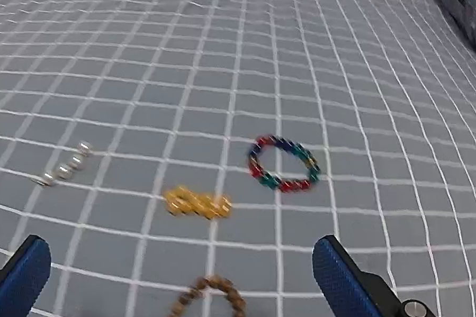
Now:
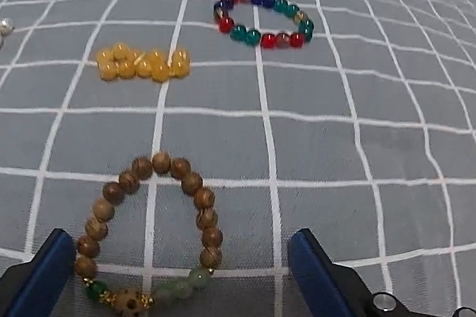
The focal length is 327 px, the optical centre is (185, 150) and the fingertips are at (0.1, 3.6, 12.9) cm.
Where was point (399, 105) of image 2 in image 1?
[372, 235]
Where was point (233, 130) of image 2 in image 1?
[258, 260]
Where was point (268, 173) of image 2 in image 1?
[277, 288]
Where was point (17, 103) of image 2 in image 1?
[107, 224]
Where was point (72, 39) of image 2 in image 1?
[142, 173]
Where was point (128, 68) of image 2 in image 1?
[188, 206]
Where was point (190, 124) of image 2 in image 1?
[231, 255]
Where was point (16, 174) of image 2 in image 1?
[115, 280]
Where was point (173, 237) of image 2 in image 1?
out of view
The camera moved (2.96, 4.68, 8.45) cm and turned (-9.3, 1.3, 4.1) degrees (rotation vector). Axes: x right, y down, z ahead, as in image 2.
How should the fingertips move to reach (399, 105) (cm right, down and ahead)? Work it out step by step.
Match in image 1: (372, 235)
Lens distortion: too large to triangulate
Depth ≈ 16.0 cm
Right of the camera ≈ 12.5 cm
Down from the camera ≈ -2.6 cm
Offset = (right, down, depth) - fingertips = (12.5, -2.6, 16.0) - (0.1, 3.6, 12.9) = (12.4, -6.2, 3.1) cm
Between the fingers? no
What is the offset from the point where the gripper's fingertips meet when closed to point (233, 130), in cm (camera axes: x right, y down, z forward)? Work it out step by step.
Match in image 1: (258, 260)
Lens distortion: too large to triangulate
Depth ≈ 14.8 cm
Right of the camera = (x - centre x) · depth / focal length = (233 - 185) · 14.8 / 327 = 2.2 cm
Down from the camera = (y - centre y) · depth / focal length = (130 - 150) · 14.8 / 327 = -0.9 cm
Offset = (right, down, depth) - fingertips = (2.2, -0.9, 14.8) - (0.1, 3.6, 12.9) = (2.1, -4.5, 1.9) cm
Between the fingers? no
